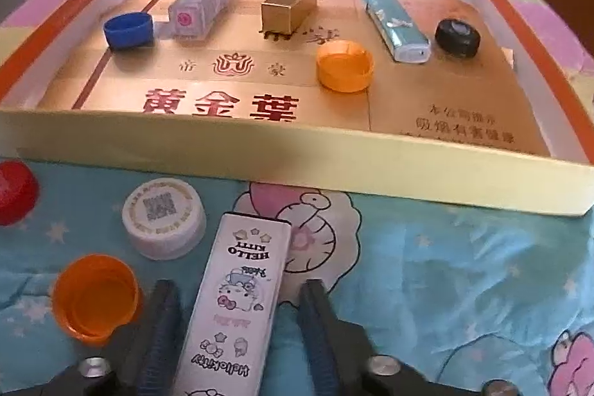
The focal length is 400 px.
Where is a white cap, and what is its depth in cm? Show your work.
Pixel: (164, 219)
Edges: (127, 235), (202, 202)
Size in pixels = √((202 − 127)² + (235 − 202)²) = 82 px
Real size ≈ 2.9 cm
Depth = focal length × real size ÷ size in pixels = 400 × 2.9 ÷ 82 = 14.1 cm
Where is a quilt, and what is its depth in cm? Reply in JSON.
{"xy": [474, 295], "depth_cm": 12.0}
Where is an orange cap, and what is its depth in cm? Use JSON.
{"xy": [96, 295], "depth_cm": 12.2}
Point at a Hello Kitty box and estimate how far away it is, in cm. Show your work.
Pixel: (232, 330)
Edges: (190, 318), (270, 340)
Size in pixels = √((270 − 190)² + (340 − 318)²) = 83 px
Real size ≈ 2.5 cm
Depth = focal length × real size ÷ size in pixels = 400 × 2.5 ÷ 83 = 12.0 cm
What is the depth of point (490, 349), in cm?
10.8
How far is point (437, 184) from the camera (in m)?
0.14
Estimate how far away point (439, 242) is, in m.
0.14
